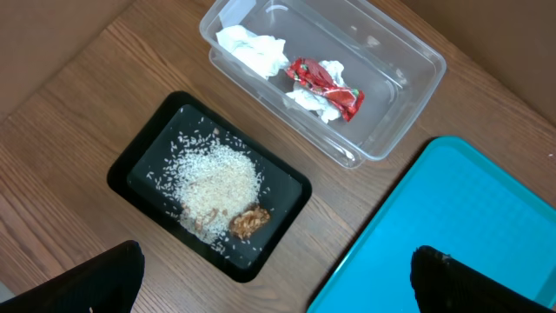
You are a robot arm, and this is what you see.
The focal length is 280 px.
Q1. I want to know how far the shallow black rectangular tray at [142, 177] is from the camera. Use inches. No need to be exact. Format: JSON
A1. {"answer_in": 18}

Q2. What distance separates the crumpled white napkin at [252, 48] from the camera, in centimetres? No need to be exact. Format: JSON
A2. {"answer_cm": 45}

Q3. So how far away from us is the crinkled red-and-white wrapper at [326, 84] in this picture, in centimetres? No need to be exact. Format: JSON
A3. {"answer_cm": 44}

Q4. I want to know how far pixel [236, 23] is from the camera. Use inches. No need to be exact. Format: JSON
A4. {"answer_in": 18}

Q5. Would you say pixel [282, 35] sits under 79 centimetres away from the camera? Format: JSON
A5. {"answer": true}

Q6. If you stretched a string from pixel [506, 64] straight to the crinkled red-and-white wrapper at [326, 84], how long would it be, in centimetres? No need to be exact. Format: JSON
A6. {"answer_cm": 32}

